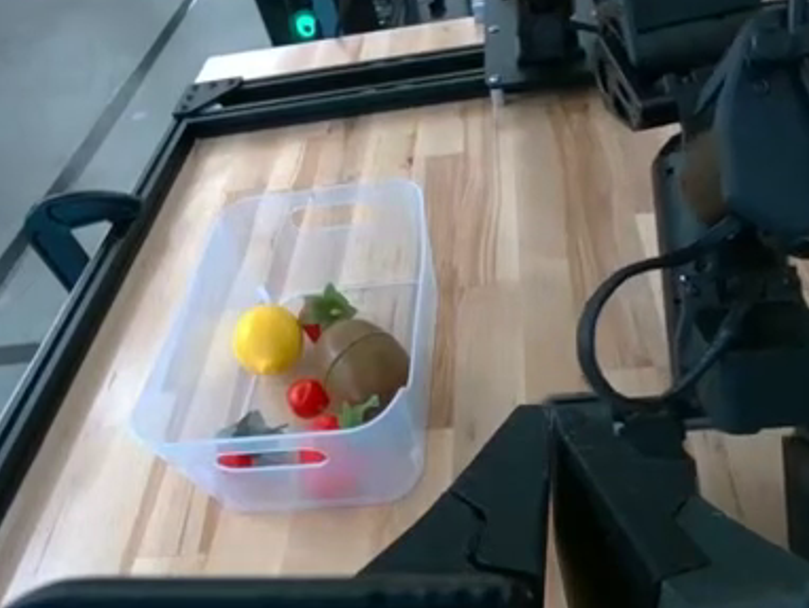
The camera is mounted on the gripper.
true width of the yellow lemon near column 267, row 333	4.1 centimeters.
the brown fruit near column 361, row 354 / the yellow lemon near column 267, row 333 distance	6.6 centimeters.
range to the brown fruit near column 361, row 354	39.8 centimeters.
